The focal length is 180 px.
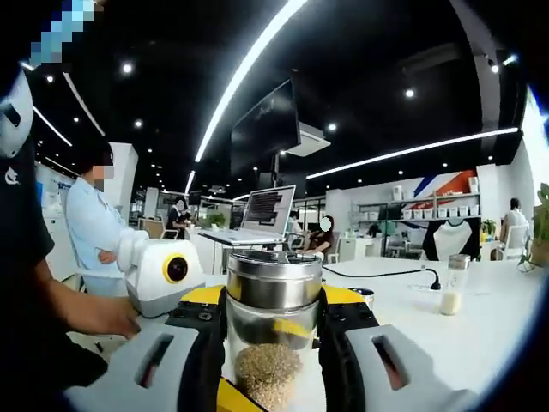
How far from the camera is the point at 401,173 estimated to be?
444.0 centimetres

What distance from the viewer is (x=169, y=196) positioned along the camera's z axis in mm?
6529

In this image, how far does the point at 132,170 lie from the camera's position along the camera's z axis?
13.019ft

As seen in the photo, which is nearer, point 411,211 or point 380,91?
point 380,91

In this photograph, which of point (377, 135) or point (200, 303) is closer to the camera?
point (200, 303)

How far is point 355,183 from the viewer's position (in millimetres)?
5483

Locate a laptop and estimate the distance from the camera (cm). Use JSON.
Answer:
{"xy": [266, 213], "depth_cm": 87.3}

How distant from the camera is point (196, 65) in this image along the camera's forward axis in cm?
189.0

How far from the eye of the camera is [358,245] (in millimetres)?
3132

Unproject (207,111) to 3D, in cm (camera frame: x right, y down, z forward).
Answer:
(-127.8, -184.7, 304.6)

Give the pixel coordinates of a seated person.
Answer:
[86, 236]

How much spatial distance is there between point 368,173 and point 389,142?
189.6cm

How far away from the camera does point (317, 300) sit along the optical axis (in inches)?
3.41

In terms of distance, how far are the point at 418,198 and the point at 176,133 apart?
6.58 metres

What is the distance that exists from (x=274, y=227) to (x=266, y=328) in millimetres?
718

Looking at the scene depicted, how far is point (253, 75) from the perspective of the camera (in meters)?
2.20

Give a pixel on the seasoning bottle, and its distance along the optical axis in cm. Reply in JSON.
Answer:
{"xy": [274, 322], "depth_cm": 7.3}

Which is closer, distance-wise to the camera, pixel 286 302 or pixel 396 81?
pixel 286 302

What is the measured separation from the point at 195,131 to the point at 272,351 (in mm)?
4501

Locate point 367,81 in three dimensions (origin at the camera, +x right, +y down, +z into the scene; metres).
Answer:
(1.392, -1.820, 1.917)
